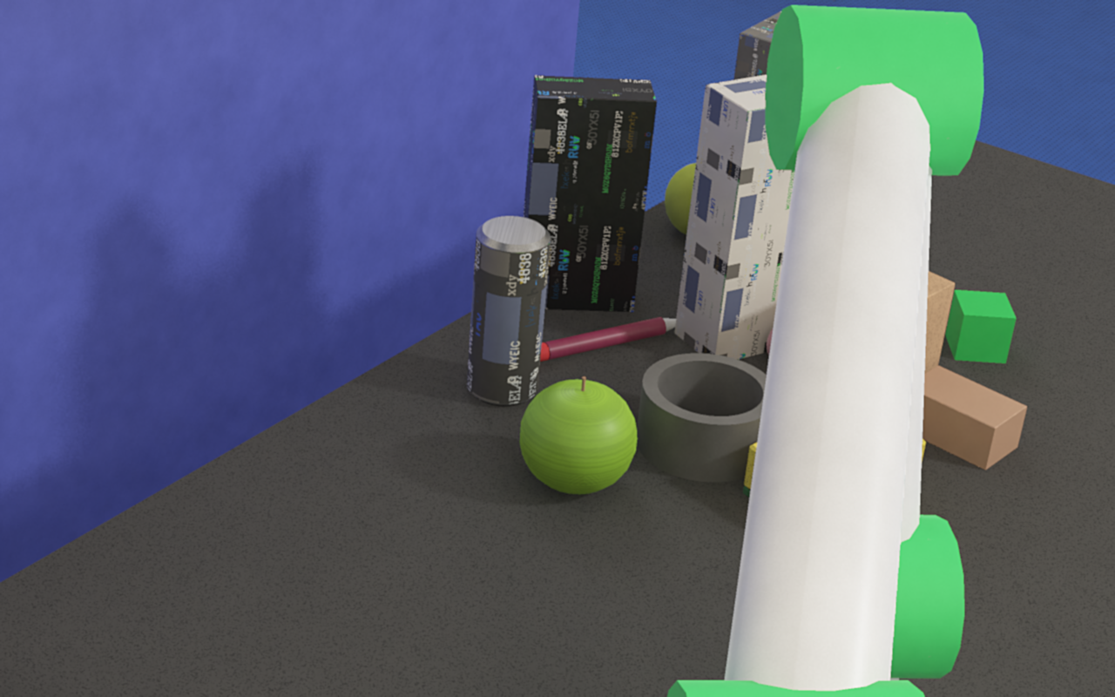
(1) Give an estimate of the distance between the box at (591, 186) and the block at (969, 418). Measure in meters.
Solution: About 0.34 meters
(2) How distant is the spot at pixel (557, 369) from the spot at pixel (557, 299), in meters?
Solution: About 0.09 meters
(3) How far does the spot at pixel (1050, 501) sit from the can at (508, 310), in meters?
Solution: About 0.41 meters
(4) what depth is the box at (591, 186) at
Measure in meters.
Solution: About 1.46 meters
